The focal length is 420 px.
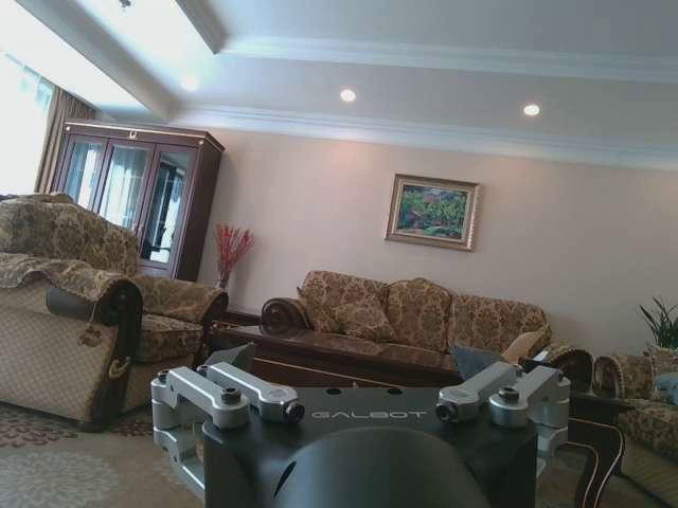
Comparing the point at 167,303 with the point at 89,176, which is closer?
the point at 167,303

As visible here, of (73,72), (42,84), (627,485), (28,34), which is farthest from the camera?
(42,84)

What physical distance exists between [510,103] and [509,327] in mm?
1842

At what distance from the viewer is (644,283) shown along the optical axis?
3518 mm

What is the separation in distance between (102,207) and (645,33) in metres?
4.460

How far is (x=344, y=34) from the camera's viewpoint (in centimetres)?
304.0

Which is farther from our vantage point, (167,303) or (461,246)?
(461,246)

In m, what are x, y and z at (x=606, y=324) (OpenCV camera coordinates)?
(2.339, 0.582, 3.524)

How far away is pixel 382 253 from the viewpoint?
3927 mm

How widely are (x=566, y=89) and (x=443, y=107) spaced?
96.4cm

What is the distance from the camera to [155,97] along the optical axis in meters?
4.195

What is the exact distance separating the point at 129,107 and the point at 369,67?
2.613 meters

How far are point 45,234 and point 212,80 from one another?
2.381m

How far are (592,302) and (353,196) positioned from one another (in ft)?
7.631

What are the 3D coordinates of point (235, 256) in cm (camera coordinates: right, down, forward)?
(-94.3, 0.0, 401.7)

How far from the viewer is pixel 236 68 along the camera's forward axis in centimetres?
356.0

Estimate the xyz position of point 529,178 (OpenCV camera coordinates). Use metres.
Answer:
(1.802, -0.723, 3.806)

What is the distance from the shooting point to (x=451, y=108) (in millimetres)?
3650

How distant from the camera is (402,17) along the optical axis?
277.3 centimetres

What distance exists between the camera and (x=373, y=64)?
3.166m

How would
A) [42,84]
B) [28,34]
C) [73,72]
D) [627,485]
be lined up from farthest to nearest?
[42,84] → [73,72] → [28,34] → [627,485]

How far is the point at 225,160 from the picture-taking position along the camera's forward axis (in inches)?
169.92
